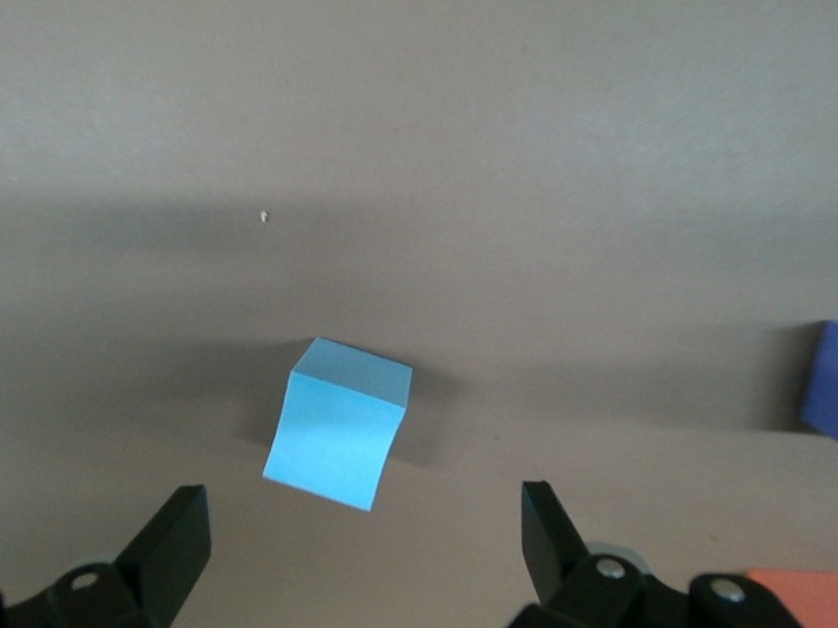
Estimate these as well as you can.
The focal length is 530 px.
the orange block at (x=808, y=592) lateral side relative to the gripper: right
hand-cam up/down offset from the gripper's centerline to the orange block at (x=808, y=592) (cm; positive means down): 14
range to the sky-blue block at (x=347, y=394) from gripper tips (cm): 9
